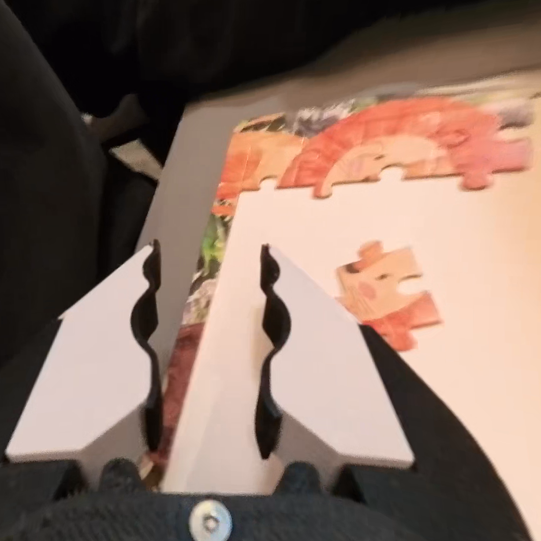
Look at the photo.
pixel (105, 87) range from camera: 0.275 metres.
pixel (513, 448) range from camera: 0.126 metres.
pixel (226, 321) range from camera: 0.180 metres.
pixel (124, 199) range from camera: 0.249 metres.
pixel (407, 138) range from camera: 0.181 metres.
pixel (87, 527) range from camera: 0.045 metres.
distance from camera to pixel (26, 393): 0.065 metres.
